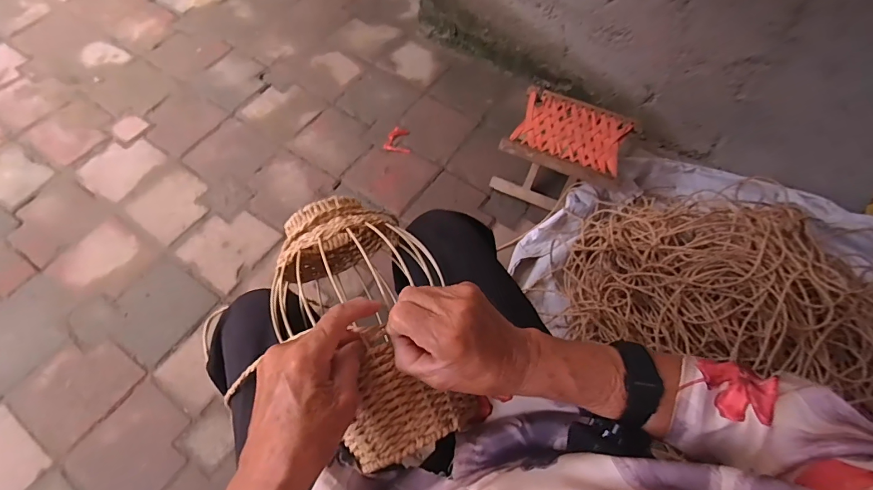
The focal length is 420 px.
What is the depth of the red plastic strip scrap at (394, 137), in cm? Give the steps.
Edges: (384, 149), (409, 149)
True span ≈ 7.1 cm
Span in the image = 409 − 384 = 25 px
Depth = focal length × true span ÷ span in the image = 420 × 7.1 ÷ 25 = 119.3 cm
